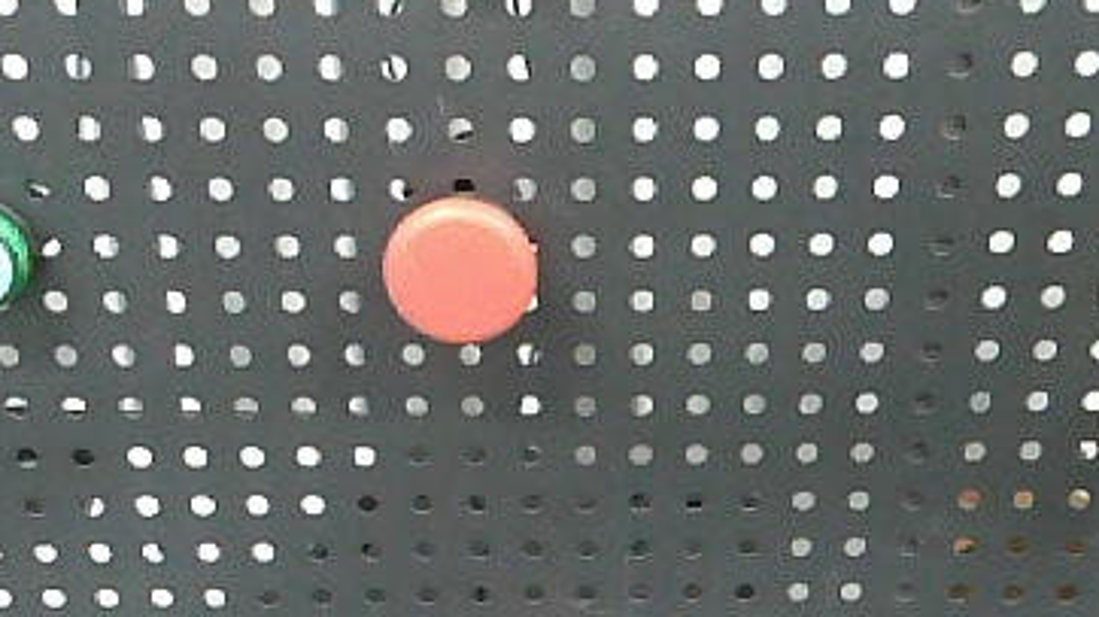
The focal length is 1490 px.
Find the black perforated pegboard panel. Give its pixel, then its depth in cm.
(326, 408), 41.7 cm
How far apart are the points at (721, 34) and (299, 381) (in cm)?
14.7
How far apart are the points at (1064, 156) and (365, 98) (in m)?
0.181
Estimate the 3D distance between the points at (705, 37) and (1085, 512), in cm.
17.8
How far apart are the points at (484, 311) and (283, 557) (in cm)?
10.9
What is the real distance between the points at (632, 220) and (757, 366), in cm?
5.4
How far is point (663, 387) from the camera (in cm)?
41.6
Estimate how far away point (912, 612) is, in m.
0.449
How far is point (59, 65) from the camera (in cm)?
37.8
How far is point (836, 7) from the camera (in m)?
0.369
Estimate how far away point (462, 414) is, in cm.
42.0
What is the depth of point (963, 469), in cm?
42.7
